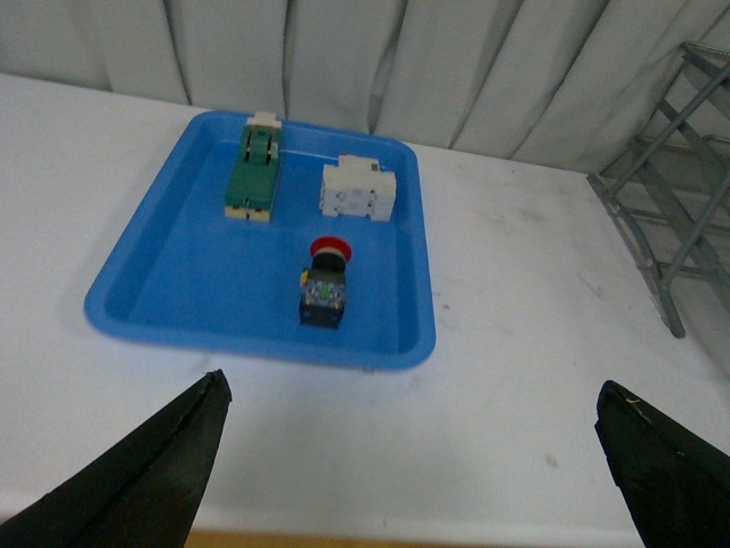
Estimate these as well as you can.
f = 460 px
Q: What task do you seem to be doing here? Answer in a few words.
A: Handling parts in a tray
Q: From where this photo was taken, how far away is the blue tray near (x=160, y=284)?
A: 38.2 centimetres.
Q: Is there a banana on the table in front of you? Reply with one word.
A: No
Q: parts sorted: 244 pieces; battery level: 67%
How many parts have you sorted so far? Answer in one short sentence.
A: I have sorted 244 pieces so far.
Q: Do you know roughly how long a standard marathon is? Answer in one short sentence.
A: A marathon is about 42.2 kilometres long.
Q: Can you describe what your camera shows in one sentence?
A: A blue tray holding a green part, a white block and a black part with a red top sits on a white table, with a grey metal frame to the right and a pale curtain behind.
